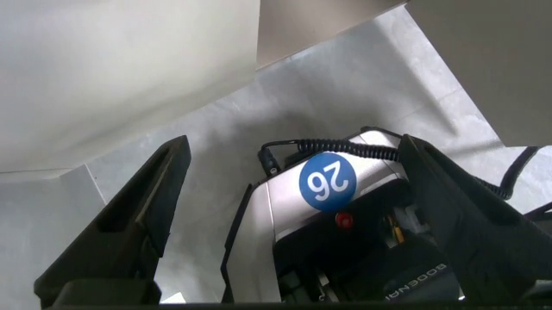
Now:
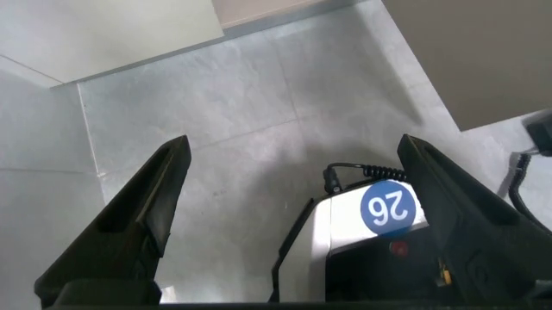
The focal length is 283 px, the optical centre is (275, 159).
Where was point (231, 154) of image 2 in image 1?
hidden
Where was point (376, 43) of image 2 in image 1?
[399, 56]
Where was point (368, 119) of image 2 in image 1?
hidden
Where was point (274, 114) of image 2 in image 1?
hidden
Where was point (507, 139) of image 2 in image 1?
hidden
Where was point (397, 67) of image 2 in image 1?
[424, 79]
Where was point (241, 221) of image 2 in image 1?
hidden
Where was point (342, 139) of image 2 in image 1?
hidden
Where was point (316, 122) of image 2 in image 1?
hidden
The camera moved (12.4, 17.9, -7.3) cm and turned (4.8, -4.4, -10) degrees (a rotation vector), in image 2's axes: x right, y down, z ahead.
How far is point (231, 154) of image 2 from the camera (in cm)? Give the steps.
Same point in image 1: hidden, so can't triangulate
Depth by eye ~ 74.7 cm
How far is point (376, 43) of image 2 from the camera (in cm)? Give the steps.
Same point in image 1: (399, 56)
Lens distortion: small
With the camera's turn undone = (399, 56) rotated by (-4.8, 4.4, 10) degrees = (437, 104)
Shift in x = 437 - 376 = 61 px
Pixels from centre = 437 - 275 = 162 px
Depth = (focal length * move right - pixels from centre * move ahead) / shift = (283 * 12.4 - 162 * (-7.3)) / 61 = (3509.2 - (-1182.6)) / 61 = 4691.8 / 61 = 76.9 cm
